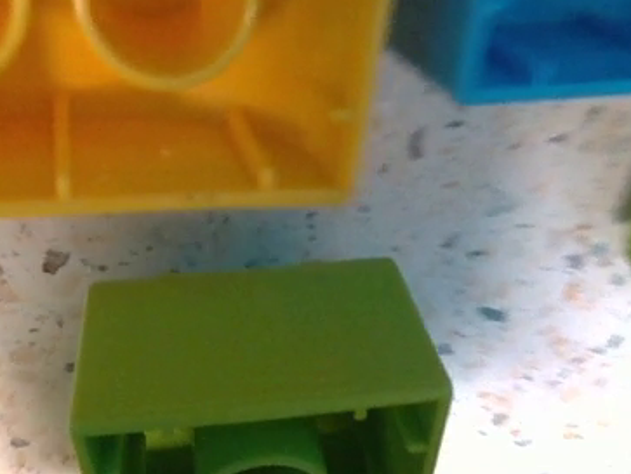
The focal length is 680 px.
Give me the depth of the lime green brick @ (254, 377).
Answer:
Roughly 6.0 cm.
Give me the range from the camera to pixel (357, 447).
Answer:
Somewhere near 7.9 cm.
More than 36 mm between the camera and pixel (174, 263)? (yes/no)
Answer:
Yes.
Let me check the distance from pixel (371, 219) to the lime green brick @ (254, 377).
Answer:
It's about 3.4 cm.
